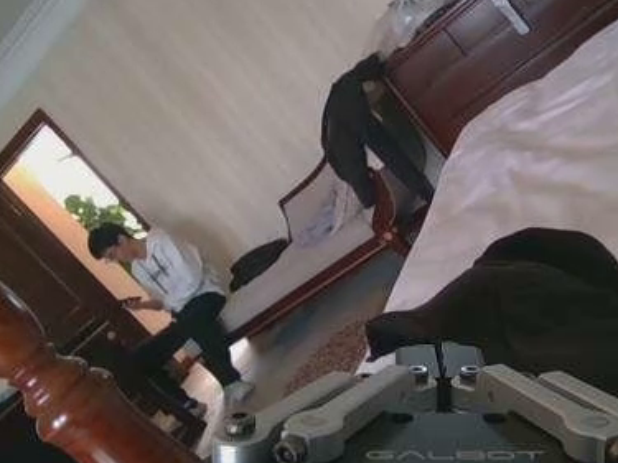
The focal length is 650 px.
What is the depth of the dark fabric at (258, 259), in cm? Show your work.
True size ~ 42.1 cm
Edges: (233, 277), (287, 241)
Apparent size = sqrt((287 - 233)**2 + (277 - 241)**2) = 65 px
Depth = focal length * true size / apparent size = 650 * 42.1 / 65 = 421.0 cm
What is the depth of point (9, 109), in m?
4.35
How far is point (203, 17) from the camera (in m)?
3.78
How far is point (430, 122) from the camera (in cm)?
320.6
